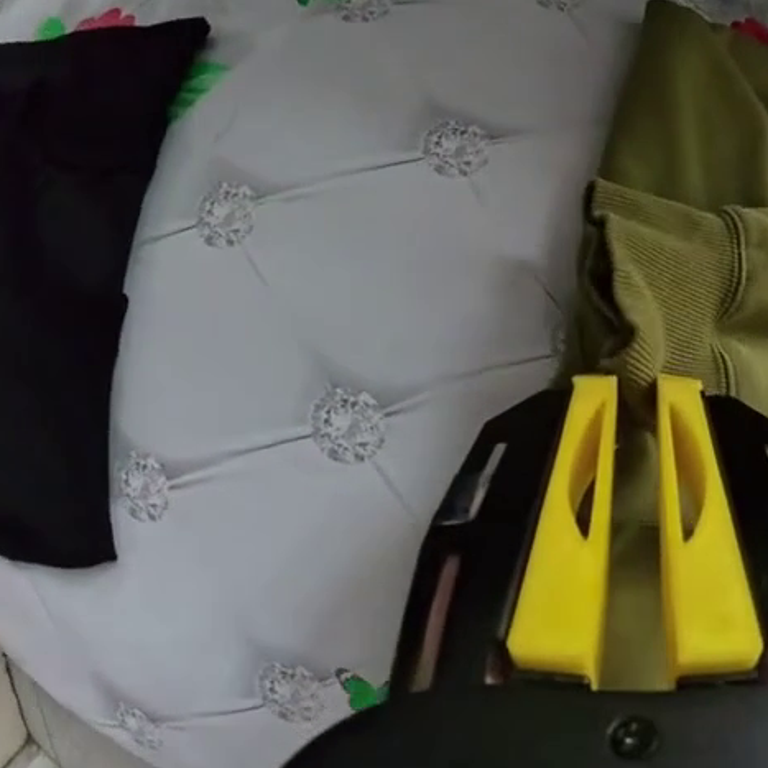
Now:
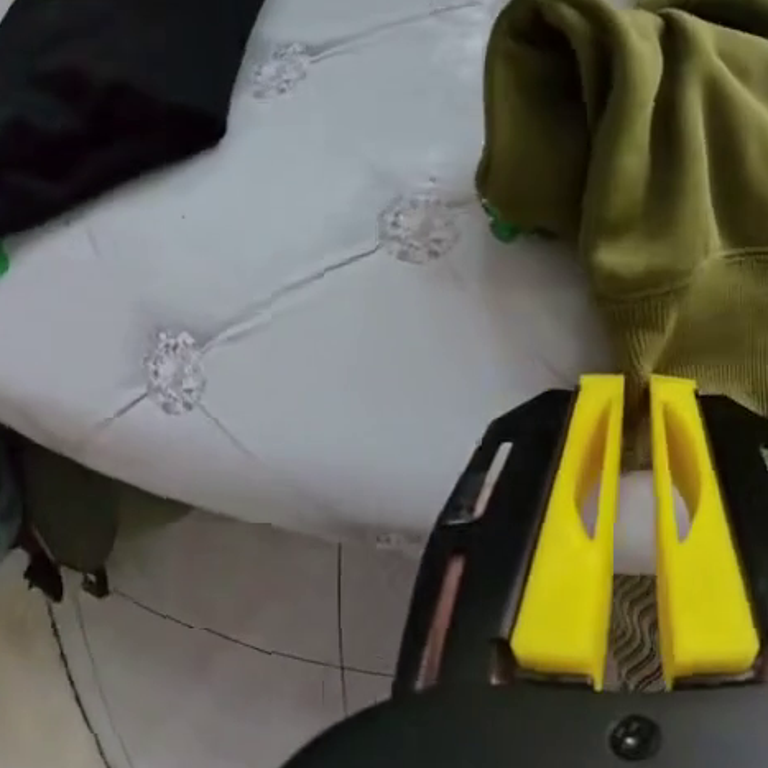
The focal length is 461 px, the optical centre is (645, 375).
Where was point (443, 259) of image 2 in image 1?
[314, 720]
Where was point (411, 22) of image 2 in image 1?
[257, 455]
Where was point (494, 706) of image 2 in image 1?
on the gripper
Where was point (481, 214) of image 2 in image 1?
[340, 691]
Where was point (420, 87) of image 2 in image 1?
[273, 555]
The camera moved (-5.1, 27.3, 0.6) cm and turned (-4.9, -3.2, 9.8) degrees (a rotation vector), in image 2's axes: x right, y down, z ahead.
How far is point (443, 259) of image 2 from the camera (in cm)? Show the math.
Match in image 1: (314, 720)
Lens distortion: too large to triangulate
Depth ≈ 20.6 cm
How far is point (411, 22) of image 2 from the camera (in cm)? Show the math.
Match in image 1: (257, 455)
Lens distortion: too large to triangulate
Depth ≈ 20.8 cm
